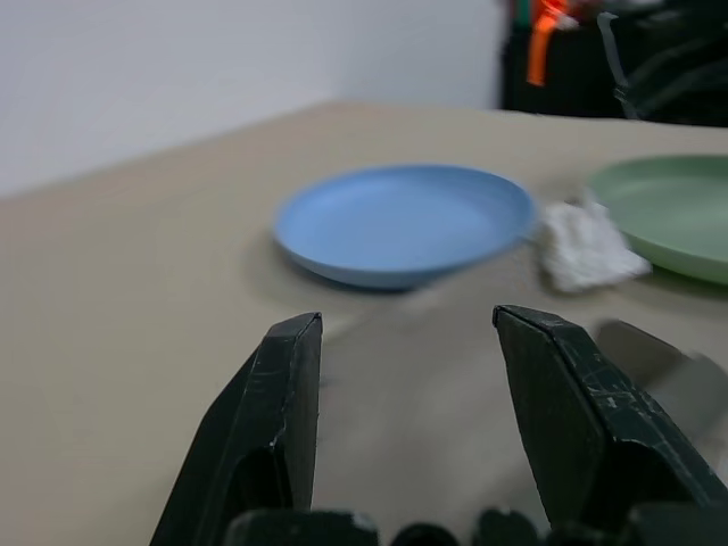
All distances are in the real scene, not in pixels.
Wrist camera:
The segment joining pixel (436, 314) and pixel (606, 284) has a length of 119 mm.
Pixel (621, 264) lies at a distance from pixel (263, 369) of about 275 mm.
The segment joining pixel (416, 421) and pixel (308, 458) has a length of 119 mm.
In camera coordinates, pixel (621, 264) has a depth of 280 mm.
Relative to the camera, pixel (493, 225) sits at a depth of 347 mm.
